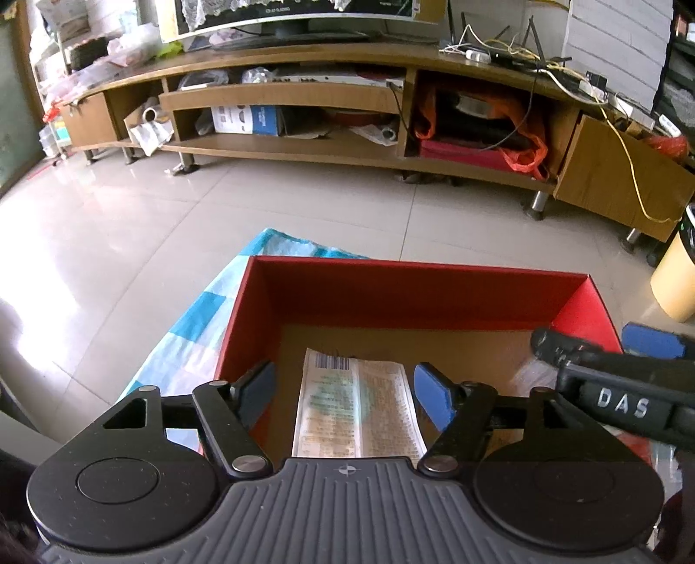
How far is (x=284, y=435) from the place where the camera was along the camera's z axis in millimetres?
210

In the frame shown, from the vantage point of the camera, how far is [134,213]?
32.97 inches

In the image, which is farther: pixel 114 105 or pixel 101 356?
pixel 114 105

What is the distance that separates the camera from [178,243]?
2.437 ft

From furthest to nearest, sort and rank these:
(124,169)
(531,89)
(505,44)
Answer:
1. (124,169)
2. (505,44)
3. (531,89)

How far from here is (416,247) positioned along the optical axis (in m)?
0.72

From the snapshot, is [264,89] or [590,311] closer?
[590,311]

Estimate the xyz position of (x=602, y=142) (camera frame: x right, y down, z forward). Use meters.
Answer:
(0.576, -0.344, 0.503)

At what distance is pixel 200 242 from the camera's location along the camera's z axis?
740 millimetres

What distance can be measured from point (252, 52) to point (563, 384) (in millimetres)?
897

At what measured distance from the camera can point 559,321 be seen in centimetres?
26.0

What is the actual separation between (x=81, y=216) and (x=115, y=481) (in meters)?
1.28

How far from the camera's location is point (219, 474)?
0.06 meters

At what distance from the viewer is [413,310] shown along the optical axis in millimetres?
256

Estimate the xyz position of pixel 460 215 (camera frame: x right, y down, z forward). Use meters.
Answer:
(0.297, -0.205, 0.797)

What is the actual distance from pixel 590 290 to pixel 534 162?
54.7 centimetres

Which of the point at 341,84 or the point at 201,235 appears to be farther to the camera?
the point at 201,235

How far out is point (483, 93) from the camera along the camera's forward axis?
615 mm

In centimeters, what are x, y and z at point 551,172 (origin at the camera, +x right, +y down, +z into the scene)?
(53.5, -32.0, 68.4)

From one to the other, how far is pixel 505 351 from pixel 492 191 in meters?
0.78

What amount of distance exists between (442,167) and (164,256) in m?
0.72

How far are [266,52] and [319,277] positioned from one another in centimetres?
70.6

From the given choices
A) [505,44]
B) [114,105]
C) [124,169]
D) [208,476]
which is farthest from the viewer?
[124,169]
